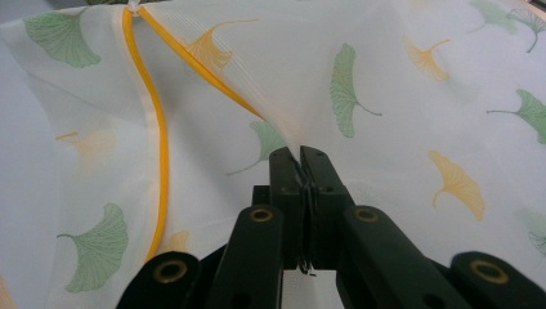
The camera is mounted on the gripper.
Depth of the orange zip at (162,130) from the viewer? Measure in cm. No need to be exact.
23 cm

Please report the distance between the lens and point (76,218). Measure in cm. No need to be exact.
20 cm

Is point (345,75) nearer than 52 cm to the camera or not? Answer yes or no.
yes

The orange zip at (162,130) and point (407,35): distance? Measure in cm. No need to be exact.
25 cm

